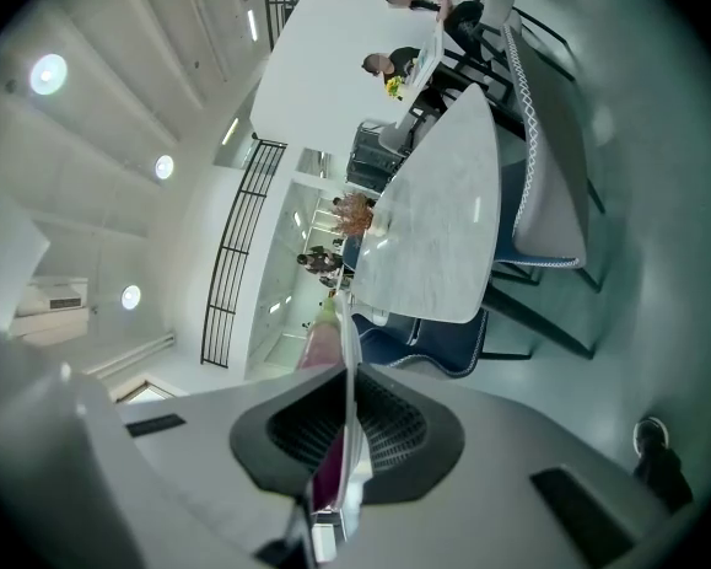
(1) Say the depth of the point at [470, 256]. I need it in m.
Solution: 0.285 m or so.
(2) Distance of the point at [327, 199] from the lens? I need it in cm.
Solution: I'd say 804.5 cm.
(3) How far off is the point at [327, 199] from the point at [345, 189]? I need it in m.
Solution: Approximately 4.055 m.
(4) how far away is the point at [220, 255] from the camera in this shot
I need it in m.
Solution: It's roughly 4.133 m from the lens.
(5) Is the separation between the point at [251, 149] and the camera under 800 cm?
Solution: Yes
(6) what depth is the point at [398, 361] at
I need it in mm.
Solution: 484 mm.
